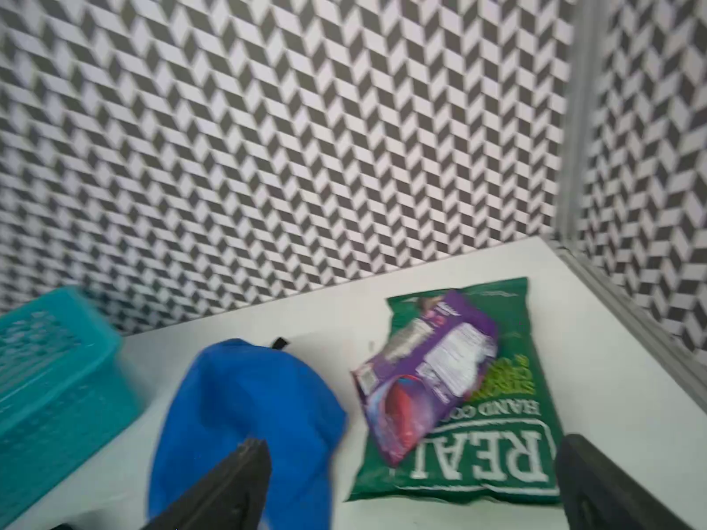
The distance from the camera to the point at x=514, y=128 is 0.416 meters.
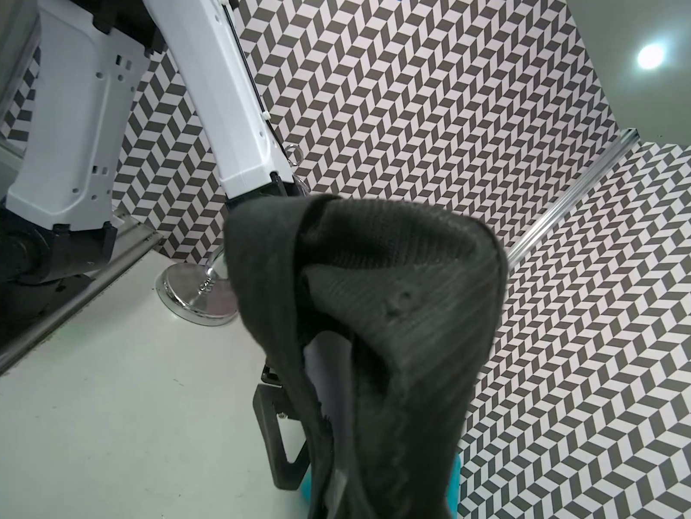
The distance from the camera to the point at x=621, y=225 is 0.586 meters.
